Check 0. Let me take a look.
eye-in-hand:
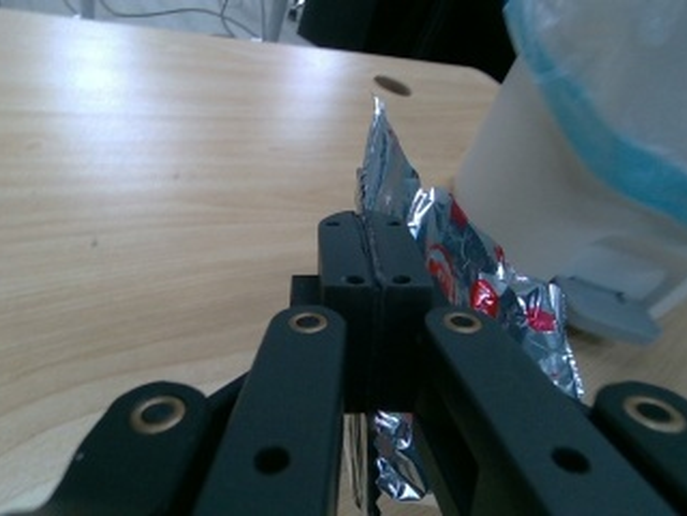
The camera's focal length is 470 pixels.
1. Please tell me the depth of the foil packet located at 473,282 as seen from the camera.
13.1 centimetres
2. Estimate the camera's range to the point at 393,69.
59.8 centimetres
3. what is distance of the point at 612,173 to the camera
23.8 centimetres
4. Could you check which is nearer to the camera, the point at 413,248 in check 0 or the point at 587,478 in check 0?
The point at 587,478 in check 0
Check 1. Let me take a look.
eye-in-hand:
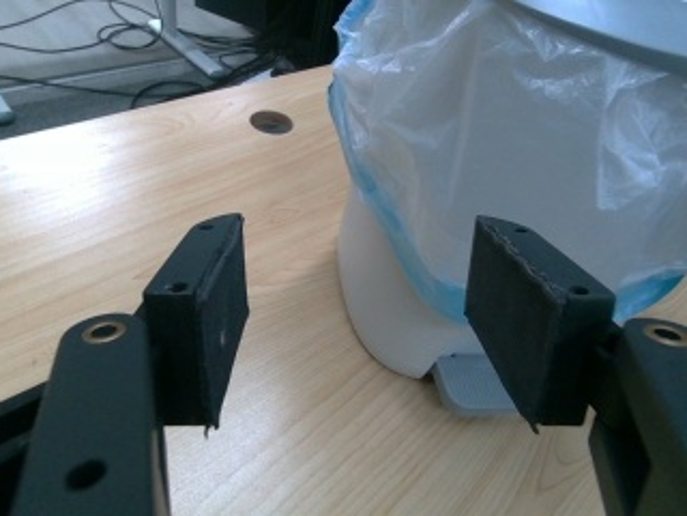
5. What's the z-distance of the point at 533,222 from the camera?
18.9 centimetres
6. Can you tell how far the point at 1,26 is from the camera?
176.3 centimetres
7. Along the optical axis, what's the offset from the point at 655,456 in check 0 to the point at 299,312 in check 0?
2.6 centimetres
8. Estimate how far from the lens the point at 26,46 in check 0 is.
34.7 centimetres
